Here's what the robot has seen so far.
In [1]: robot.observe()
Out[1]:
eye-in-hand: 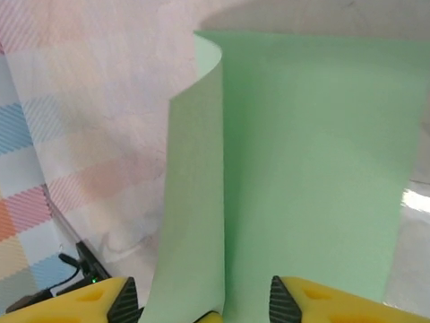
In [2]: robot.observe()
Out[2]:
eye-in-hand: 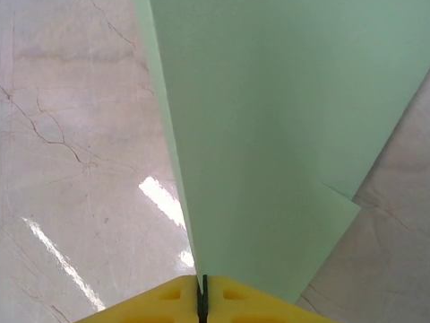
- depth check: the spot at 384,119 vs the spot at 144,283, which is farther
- It would be the spot at 144,283.
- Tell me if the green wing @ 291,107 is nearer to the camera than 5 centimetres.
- No
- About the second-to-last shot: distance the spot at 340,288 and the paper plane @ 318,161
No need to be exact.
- Estimated: 5 centimetres.
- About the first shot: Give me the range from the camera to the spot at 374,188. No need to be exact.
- That's 12 centimetres.
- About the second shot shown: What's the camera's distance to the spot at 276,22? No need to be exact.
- Roughly 10 centimetres.
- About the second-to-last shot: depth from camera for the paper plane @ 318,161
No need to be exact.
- 13 centimetres, roughly.
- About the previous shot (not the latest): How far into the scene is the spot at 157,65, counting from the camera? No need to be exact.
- Around 19 centimetres.
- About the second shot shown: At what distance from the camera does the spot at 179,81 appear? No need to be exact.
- I'd estimate 12 centimetres.
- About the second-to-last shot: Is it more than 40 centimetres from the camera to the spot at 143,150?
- No
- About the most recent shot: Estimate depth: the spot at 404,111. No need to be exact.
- Estimated at 9 centimetres.
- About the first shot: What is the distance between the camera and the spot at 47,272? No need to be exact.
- 76 centimetres.
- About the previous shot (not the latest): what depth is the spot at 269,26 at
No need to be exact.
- About 13 centimetres from the camera.
